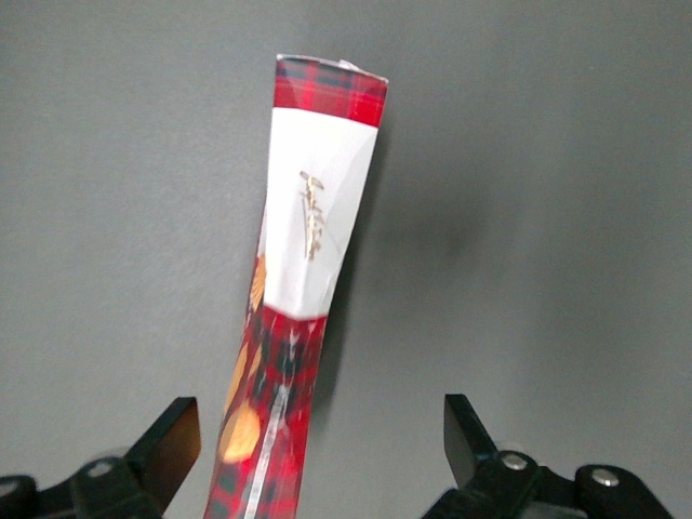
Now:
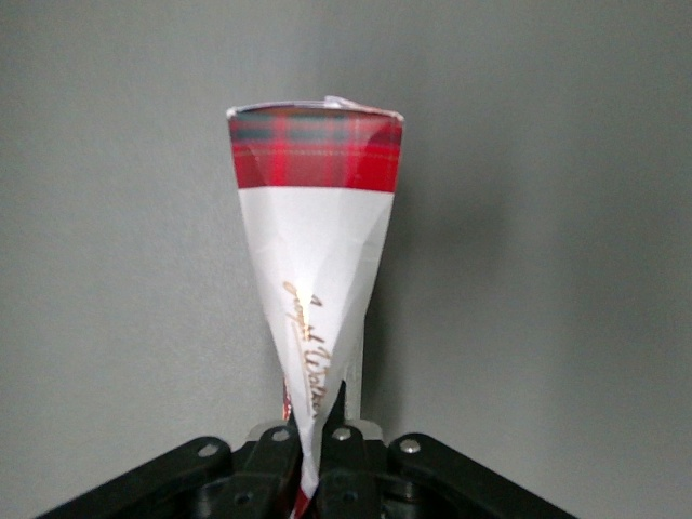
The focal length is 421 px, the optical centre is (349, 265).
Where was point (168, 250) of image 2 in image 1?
[154, 154]
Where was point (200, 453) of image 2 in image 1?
on the gripper
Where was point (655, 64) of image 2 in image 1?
[638, 42]
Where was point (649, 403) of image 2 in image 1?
[589, 362]
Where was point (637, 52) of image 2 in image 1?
[623, 28]
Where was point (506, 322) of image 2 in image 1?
[472, 269]
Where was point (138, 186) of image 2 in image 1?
[132, 85]
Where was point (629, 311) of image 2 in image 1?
[584, 274]
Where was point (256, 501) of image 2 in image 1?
on the gripper
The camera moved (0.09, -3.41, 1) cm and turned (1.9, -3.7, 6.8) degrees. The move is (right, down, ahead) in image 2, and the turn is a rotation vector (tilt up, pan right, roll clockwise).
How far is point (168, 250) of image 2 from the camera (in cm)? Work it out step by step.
In image 1: (154, 154)
Lens distortion: small
With the camera's turn undone = (154, 154) rotated by (-1.9, 3.7, -6.8) degrees = (177, 193)
Parallax in y = 193 - 250 = -57 px
Pixels from centre = 193 - 265 = -72 px
Depth = (focal length × move down - pixels from centre × move ahead) / parallax = (421 × (-3.41) - (-72) × 1) / (-57) = (-1435.61 - (-72)) / (-57) = -1363.61 / (-57) = 23.9 cm
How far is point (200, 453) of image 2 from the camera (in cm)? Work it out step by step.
In image 1: it moves with the camera, so can't triangulate
Depth by eye ≈ 10.6 cm
